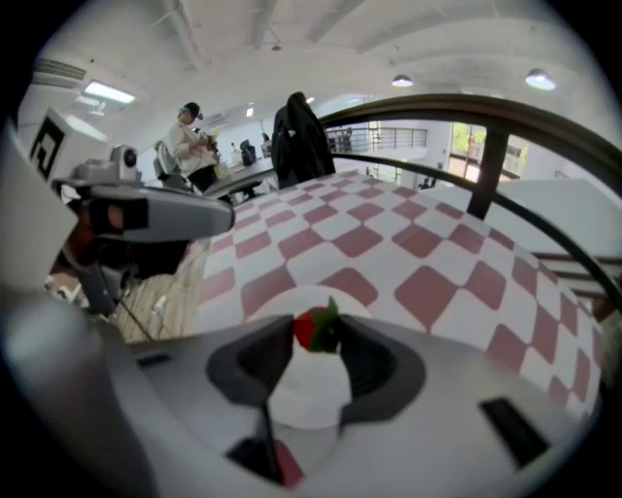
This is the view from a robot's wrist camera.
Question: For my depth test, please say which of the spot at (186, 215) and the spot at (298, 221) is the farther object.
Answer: The spot at (298, 221) lies farther out.

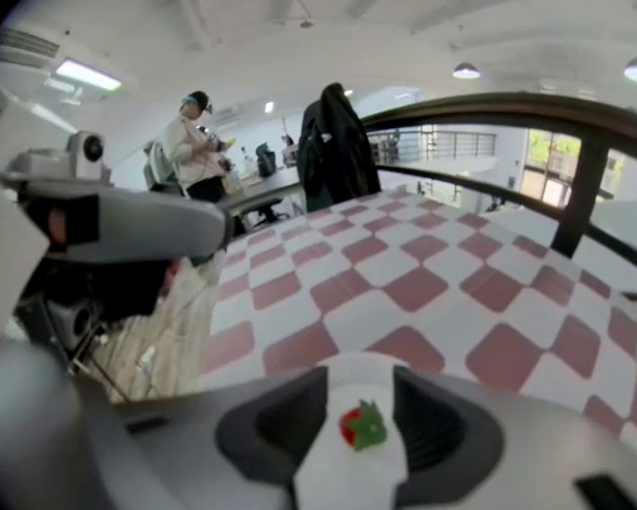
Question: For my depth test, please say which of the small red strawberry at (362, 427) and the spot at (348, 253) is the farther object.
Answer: The spot at (348, 253) lies farther out.

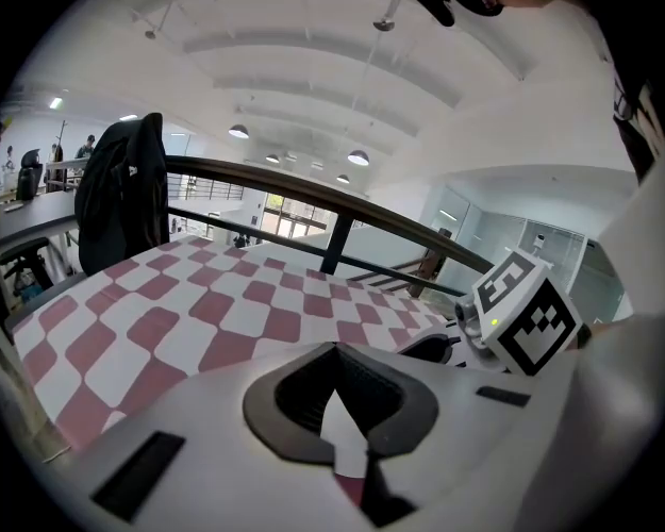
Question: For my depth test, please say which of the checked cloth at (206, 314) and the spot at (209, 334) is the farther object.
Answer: The checked cloth at (206, 314) lies farther out.

